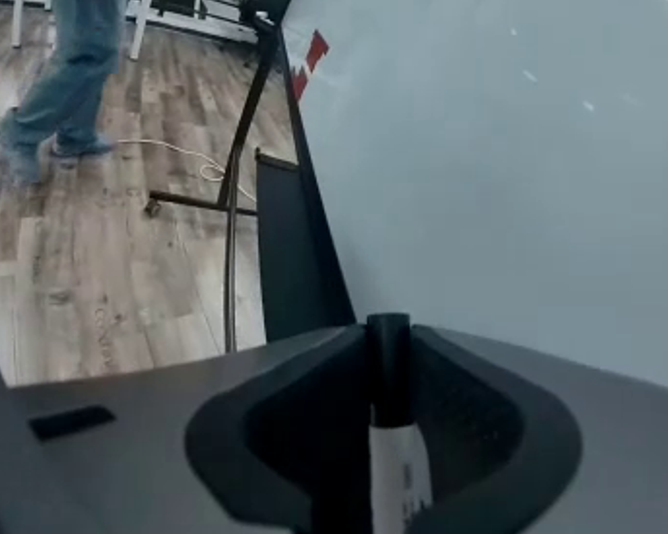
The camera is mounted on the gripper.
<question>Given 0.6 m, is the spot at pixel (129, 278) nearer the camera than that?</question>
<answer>no</answer>
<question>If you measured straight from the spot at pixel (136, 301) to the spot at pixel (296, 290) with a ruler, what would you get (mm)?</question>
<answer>approx 1184 mm</answer>
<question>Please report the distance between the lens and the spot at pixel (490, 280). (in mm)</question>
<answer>97 mm.</answer>
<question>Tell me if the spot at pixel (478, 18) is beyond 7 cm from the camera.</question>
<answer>yes</answer>
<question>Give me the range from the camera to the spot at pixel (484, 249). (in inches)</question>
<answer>Its depth is about 3.9 in.</answer>
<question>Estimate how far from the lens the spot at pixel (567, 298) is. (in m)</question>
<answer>Maybe 0.072 m.</answer>
